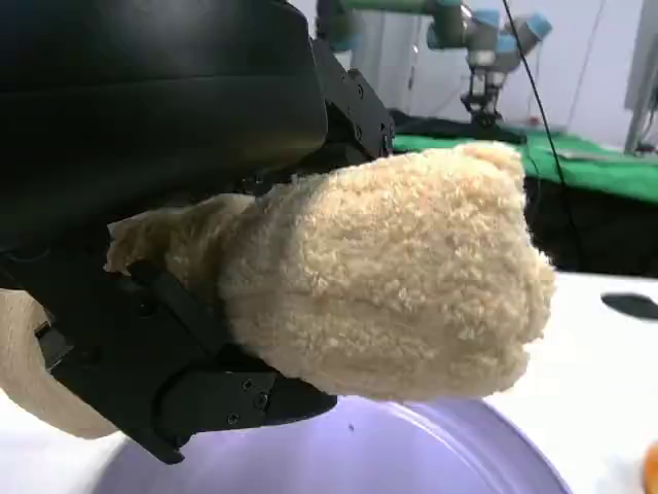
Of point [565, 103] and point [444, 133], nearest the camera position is point [444, 133].
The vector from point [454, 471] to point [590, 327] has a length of 23 cm.
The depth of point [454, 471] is 20 cm.
